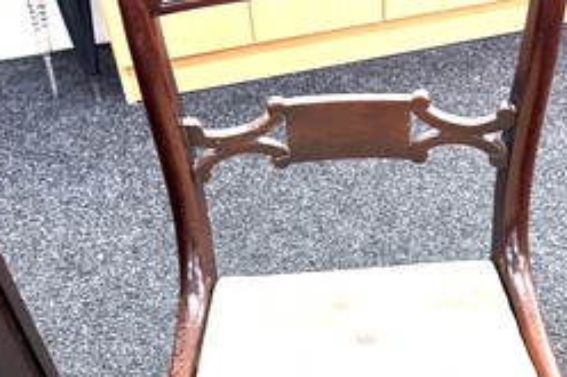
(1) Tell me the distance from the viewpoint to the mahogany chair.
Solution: 47.0 inches
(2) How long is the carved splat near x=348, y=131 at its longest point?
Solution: 12.8 inches
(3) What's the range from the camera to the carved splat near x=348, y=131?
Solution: 47.2 inches
